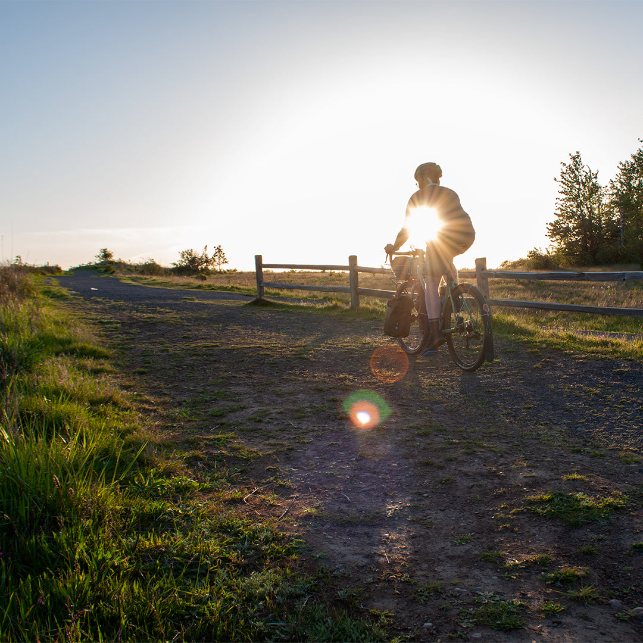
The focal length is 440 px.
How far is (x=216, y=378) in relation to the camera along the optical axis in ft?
18.3

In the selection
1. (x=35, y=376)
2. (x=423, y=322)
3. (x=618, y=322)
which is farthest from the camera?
(x=618, y=322)

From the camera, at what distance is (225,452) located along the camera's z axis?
3.37 metres

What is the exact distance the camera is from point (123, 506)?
2.44m

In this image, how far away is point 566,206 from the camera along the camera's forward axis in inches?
1543

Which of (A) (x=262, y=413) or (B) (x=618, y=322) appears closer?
(A) (x=262, y=413)

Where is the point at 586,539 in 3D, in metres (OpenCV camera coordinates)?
(1.33, 1.10, 2.19)

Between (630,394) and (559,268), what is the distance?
3829 cm

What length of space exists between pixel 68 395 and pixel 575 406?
4779 mm

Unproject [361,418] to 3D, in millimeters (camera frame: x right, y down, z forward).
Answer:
(371, 913, 4094)

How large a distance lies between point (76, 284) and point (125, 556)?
23530 millimetres

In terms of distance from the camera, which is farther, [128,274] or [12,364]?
[128,274]

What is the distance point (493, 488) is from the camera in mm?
2752

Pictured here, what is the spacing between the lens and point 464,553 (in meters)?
2.18

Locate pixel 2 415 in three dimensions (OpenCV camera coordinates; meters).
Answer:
(-2.31, 0.68, 3.17)

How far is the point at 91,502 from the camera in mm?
2262

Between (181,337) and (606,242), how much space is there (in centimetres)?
3970

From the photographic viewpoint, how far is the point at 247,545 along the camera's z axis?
2256 millimetres

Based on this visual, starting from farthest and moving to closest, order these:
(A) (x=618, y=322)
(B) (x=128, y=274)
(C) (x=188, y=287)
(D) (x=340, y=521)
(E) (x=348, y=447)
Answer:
(B) (x=128, y=274) > (C) (x=188, y=287) > (A) (x=618, y=322) > (E) (x=348, y=447) > (D) (x=340, y=521)

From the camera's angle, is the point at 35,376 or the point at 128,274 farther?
the point at 128,274

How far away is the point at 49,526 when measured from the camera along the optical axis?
2.14 metres

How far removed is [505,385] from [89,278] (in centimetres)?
2950

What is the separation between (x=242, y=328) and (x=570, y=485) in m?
7.45
